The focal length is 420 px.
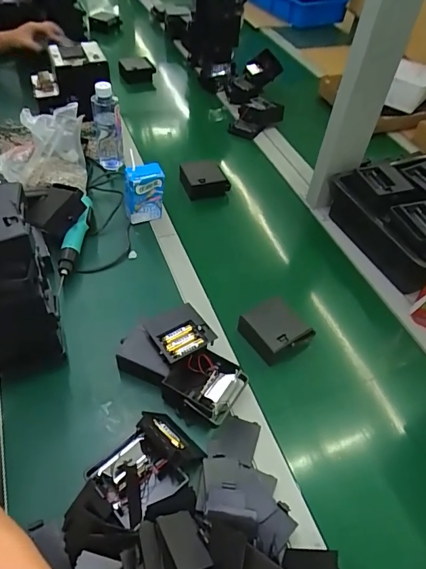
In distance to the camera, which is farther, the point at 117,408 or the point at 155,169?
the point at 155,169

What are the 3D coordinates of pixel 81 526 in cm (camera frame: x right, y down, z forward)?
(-14.6, 26.8, 47.0)

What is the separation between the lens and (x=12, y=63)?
1215mm

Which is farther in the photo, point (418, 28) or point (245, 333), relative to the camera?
point (418, 28)

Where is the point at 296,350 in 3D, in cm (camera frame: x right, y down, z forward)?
(13.1, 10.4, 66.6)

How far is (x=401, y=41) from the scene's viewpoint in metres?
0.693

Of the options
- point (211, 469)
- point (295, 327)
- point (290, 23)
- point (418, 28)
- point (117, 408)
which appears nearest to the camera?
point (211, 469)

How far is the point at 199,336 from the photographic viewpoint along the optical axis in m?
0.615

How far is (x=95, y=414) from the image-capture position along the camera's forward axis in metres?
0.584

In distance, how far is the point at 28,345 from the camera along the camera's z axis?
23.15 inches

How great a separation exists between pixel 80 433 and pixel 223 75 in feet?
3.861

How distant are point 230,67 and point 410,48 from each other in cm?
51.5

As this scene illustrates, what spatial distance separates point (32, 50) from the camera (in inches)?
46.57

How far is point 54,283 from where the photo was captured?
0.735 m

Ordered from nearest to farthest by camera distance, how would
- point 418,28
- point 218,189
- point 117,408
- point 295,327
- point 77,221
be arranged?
point 117,408
point 295,327
point 77,221
point 218,189
point 418,28

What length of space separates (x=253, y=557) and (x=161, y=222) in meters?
0.620

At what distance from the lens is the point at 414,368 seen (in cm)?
78.3

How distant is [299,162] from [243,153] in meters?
0.214

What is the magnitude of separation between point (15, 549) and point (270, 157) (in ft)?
3.517

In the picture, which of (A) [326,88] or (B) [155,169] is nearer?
(B) [155,169]

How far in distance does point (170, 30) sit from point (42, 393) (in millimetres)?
1501

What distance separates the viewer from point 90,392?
60.2 centimetres

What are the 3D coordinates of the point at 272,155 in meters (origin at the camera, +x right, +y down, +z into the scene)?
(0.164, -0.354, 1.163)
